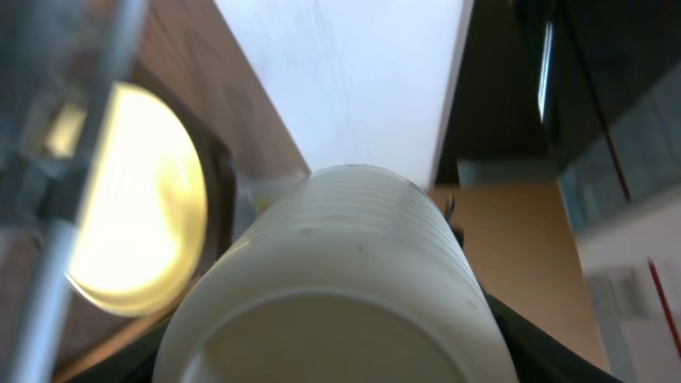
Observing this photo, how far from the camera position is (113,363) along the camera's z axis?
0.060 metres

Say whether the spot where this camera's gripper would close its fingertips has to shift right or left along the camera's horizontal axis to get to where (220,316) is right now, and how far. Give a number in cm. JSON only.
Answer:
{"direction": "left", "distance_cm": 2.0}

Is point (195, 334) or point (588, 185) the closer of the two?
point (195, 334)

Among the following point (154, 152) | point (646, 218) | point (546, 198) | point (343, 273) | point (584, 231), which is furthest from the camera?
point (584, 231)

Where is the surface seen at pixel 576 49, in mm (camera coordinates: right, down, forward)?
(2022, -1241, 2970)

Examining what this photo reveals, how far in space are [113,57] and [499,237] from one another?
103.1 centimetres

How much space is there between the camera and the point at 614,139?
2.971 metres

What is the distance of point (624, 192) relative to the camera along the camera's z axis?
9.404 ft

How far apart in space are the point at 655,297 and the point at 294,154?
3.059m

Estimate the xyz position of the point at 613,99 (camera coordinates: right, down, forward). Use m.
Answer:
(2.210, -0.760, 2.796)

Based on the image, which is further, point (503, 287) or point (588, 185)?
point (588, 185)

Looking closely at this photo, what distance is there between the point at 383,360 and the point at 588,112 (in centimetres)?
376.5

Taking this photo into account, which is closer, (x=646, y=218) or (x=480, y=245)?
(x=480, y=245)

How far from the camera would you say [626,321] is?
2724 mm

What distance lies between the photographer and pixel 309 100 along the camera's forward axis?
685 mm

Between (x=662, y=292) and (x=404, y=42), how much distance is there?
307.4 centimetres

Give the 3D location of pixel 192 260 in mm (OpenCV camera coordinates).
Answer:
(-157, 70, 357)

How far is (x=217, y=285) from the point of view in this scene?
0.209 feet

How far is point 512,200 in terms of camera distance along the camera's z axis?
1046 millimetres

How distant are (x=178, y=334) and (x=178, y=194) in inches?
13.15

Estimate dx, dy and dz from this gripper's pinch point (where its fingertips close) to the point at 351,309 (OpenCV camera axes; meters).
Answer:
(0.002, -0.014, -0.037)

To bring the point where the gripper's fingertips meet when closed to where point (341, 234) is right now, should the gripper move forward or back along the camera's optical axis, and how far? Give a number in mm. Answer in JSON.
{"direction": "back", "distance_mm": 27}

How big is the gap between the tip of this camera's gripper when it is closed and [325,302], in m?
0.040

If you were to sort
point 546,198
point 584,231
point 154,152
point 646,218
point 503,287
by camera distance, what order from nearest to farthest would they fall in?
point 154,152 → point 503,287 → point 546,198 → point 646,218 → point 584,231

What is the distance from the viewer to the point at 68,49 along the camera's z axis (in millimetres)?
177

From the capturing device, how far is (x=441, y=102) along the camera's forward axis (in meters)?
0.699

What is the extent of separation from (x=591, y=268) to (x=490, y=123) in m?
2.841
